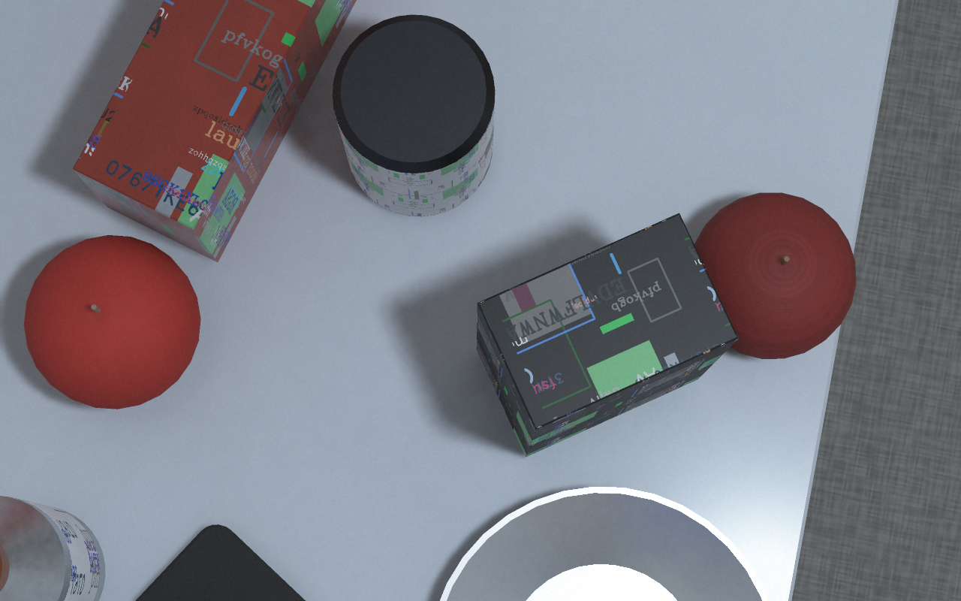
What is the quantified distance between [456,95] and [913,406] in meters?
0.861

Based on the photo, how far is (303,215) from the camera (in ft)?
3.312

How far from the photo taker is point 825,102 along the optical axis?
1.019 m

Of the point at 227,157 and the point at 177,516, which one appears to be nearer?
the point at 227,157

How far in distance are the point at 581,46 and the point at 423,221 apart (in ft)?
0.397

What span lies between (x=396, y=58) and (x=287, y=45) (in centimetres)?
5.6

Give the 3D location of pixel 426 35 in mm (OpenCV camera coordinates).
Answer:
(-24, -120, 910)

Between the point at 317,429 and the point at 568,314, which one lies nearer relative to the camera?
the point at 568,314

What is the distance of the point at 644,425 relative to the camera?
994 mm

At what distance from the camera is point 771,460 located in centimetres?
99.2

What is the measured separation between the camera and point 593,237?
1008mm

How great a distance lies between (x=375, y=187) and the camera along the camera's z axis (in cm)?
96.4

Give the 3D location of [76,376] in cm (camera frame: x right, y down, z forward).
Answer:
(-18.8, 3.5, 93.2)

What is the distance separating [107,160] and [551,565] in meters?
0.288

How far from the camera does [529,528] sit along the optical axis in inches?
38.10

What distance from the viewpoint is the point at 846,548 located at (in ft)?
5.395

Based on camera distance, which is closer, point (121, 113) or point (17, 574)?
point (17, 574)
